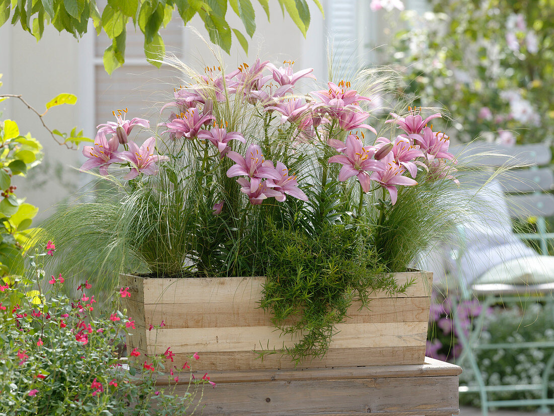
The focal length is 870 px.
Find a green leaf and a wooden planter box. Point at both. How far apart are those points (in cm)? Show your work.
Green leaf: pixel (155, 50), depth: about 203.6 cm
Wooden planter box: pixel (253, 331), depth: about 175.2 cm
Offset in the image plane: about 65.9 cm
Depth offset = 203.6 - 175.2 = 28.4 cm
Total distance = sqrt(offset in the image plane^2 + depth offset^2) = sqrt(65.9^2 + 28.4^2) = 71.8 cm
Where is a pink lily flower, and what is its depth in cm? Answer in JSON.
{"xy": [339, 95], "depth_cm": 176.7}
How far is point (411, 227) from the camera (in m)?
1.815
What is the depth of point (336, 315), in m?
1.742
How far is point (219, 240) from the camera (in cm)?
180.5
